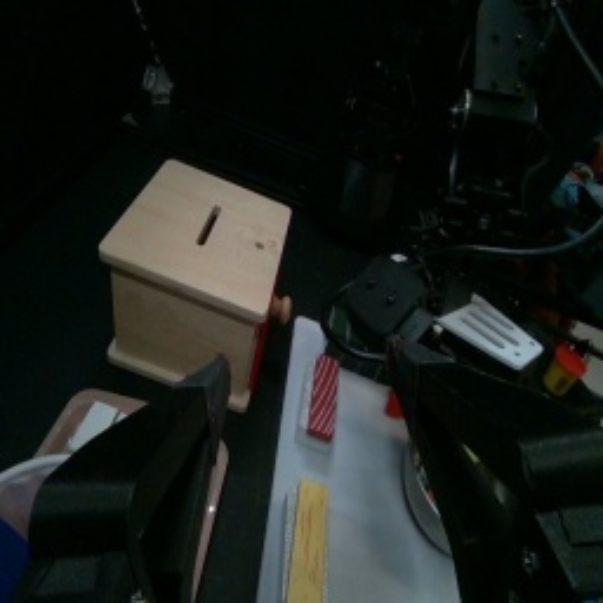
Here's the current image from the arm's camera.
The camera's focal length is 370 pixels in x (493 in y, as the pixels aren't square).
closer to viewer the surface at (144, 168) vs the surface at (347, 413):
surface at (347, 413)
the surface at (187, 142) z distance from camera (centimeters):
74.3
distance from camera to the surface at (262, 441) (centimeters):
38.2
farther from camera (the surface at (50, 394) vs the surface at (90, 552)):
surface at (50, 394)
Distance (the surface at (262, 441), the surface at (50, 361)) (centimeters):
22.2
depth at the surface at (50, 361) (centimeters):
36.9
